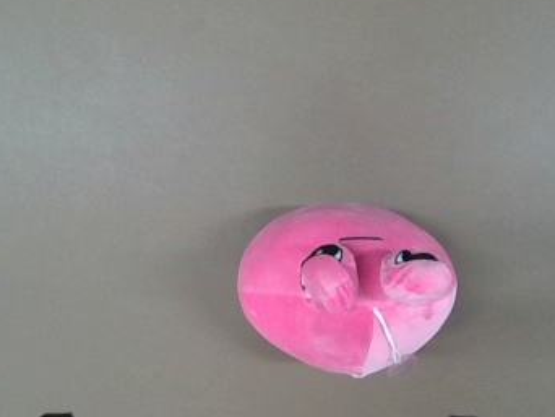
Does the small pale pink plush fit in 38 cm of space side to side?
(A) Yes (B) No
(A)
